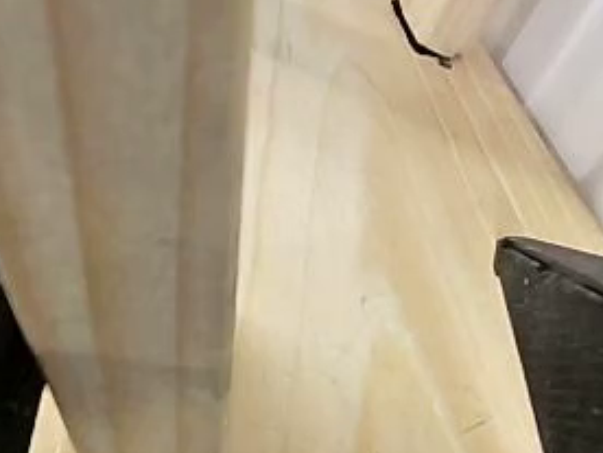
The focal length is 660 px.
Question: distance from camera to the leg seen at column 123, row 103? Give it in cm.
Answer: ~5.9 centimetres

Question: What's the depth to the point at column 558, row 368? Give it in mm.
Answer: ~84 millimetres

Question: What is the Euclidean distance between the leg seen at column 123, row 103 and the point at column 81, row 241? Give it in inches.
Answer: ~0.7 inches

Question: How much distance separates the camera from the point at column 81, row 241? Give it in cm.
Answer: ~6.8 centimetres

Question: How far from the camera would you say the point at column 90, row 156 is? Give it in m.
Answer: ~0.062 metres

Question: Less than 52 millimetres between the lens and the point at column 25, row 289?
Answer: No

